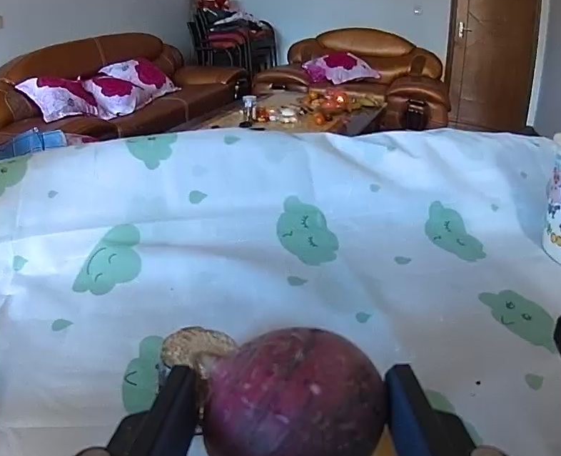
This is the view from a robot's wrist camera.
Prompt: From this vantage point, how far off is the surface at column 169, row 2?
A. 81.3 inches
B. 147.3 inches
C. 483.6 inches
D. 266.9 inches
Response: B

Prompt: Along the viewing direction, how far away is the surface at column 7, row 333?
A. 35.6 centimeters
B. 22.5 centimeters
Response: B

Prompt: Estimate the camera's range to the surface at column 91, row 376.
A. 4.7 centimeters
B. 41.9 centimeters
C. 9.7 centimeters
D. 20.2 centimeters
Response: D

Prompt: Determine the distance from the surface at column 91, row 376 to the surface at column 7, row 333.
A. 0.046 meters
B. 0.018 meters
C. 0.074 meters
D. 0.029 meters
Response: C

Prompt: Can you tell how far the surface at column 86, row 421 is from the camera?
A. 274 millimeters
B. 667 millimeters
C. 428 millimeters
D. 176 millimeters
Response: D

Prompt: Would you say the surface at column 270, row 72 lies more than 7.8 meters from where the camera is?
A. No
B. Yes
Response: A

